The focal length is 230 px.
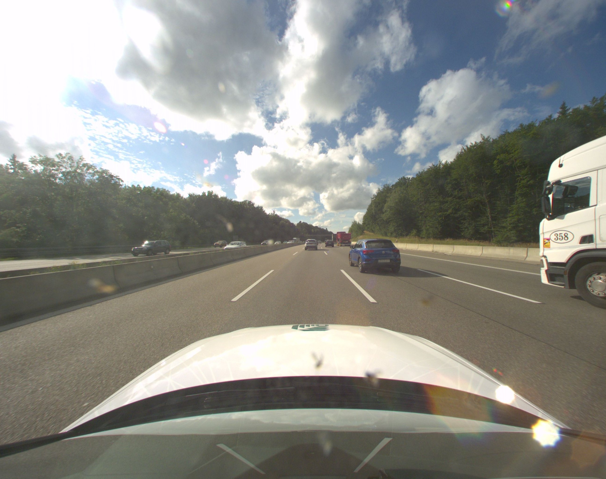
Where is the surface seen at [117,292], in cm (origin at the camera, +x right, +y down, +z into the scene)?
(-591, 166, 708)

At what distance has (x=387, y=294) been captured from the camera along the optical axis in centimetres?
621

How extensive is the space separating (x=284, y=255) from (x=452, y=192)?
5023cm

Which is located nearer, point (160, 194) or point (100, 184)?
point (100, 184)

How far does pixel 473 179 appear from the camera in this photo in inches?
1950

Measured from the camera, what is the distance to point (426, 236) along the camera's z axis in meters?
58.4

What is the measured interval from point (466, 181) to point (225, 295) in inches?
2446

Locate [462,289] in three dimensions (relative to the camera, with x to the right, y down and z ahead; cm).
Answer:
(450, 148, 659)

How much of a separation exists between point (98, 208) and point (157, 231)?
34.0 ft

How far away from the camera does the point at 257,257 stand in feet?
68.7

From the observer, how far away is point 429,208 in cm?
6073

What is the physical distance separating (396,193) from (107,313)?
259ft

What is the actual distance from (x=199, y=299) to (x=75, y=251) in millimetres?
32015

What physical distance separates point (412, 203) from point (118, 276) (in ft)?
260

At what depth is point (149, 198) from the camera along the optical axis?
46.4m

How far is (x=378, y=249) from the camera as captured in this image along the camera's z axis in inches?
347

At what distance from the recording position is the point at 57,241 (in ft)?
95.4

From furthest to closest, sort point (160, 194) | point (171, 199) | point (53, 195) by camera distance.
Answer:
point (171, 199), point (160, 194), point (53, 195)

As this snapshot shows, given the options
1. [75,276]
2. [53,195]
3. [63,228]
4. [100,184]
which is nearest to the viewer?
[75,276]

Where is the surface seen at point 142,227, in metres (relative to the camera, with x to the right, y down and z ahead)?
(-32.44, -2.01, 44.67)

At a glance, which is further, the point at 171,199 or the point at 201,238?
the point at 201,238

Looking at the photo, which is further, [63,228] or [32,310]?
[63,228]

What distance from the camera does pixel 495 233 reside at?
45.8 m
